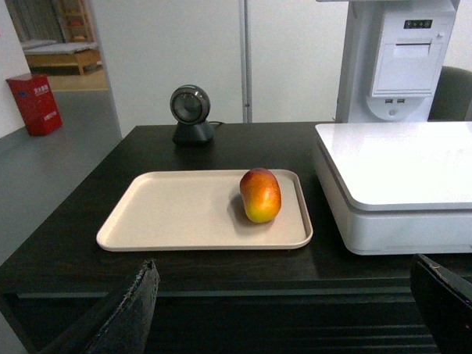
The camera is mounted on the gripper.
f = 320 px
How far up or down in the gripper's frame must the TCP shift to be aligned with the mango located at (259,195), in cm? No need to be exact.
It's 16 cm down in the gripper's frame.
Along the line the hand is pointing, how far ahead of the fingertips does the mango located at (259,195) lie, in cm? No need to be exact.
I'd say 31 cm.
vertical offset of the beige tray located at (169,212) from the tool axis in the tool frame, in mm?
It's 210 mm down.
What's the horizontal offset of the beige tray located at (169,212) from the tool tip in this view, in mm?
About 140 mm left, I think.
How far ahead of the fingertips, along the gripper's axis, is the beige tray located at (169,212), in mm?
Approximately 345 mm.
